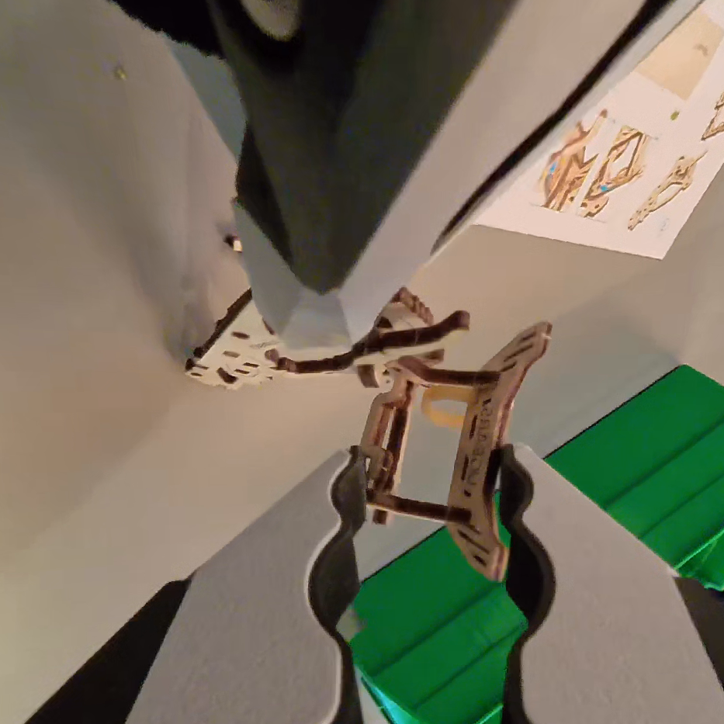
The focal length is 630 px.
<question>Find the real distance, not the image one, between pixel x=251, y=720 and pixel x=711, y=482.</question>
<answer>Somewhere around 0.330 meters.</answer>
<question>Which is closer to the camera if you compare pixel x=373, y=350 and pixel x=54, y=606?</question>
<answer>The nearer one is pixel x=373, y=350.</answer>
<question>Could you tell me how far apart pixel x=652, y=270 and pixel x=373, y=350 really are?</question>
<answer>Approximately 0.224 meters.</answer>
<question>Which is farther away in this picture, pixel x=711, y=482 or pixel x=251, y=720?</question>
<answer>Pixel x=711, y=482 sits farther back.</answer>
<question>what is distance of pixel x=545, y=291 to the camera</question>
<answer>About 0.273 meters.</answer>
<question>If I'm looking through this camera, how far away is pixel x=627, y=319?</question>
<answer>It's roughly 0.325 meters from the lens.</answer>
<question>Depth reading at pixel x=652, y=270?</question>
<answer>Roughly 0.310 meters from the viewpoint.</answer>
